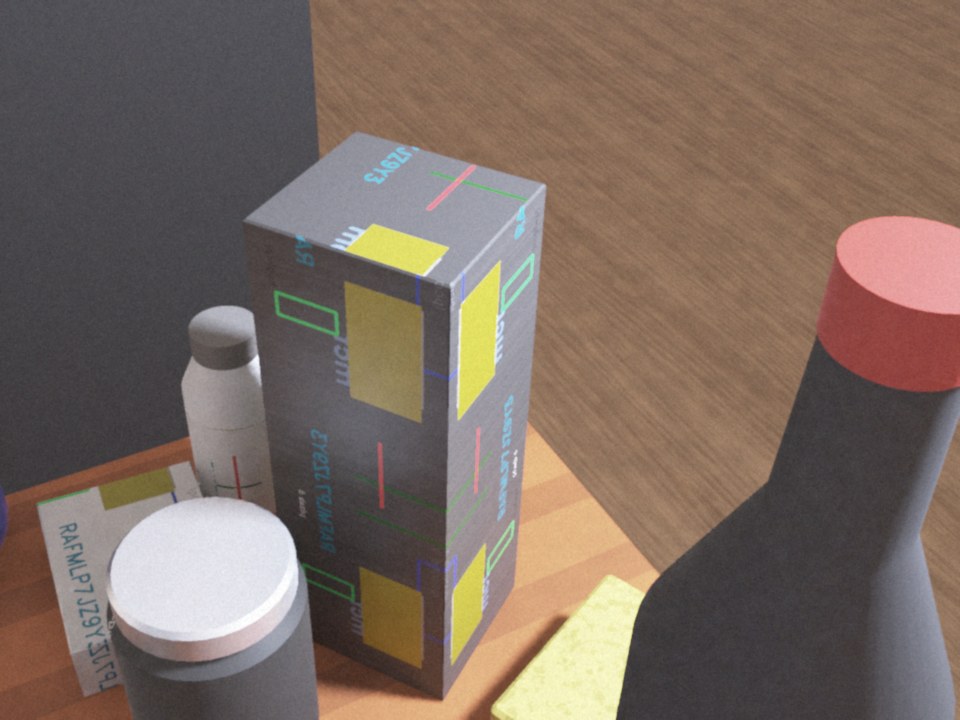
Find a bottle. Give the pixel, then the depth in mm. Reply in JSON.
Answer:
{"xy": [227, 408], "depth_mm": 503}

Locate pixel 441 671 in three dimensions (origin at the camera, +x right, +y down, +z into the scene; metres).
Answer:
(-0.016, 0.126, 0.462)

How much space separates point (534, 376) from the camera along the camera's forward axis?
188.8cm

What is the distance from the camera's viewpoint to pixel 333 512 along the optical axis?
433 mm

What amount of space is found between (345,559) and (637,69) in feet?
8.334

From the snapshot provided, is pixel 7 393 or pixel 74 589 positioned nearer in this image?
pixel 74 589

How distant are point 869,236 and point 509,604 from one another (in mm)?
342

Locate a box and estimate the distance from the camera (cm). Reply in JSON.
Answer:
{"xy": [398, 394], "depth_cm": 37.8}

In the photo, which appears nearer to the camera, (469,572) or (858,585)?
(858,585)

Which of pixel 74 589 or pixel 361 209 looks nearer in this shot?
pixel 361 209

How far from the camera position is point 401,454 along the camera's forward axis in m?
0.395

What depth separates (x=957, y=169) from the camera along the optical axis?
247.8 cm

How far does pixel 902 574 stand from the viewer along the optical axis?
23.1 centimetres

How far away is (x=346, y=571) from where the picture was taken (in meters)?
0.452

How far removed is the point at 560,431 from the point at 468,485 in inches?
54.30

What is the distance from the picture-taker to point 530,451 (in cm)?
59.3

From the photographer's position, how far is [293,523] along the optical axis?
45.0cm

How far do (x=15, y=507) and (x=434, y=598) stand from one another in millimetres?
239

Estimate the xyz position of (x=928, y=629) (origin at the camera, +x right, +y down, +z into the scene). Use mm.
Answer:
(96, 57, 242)
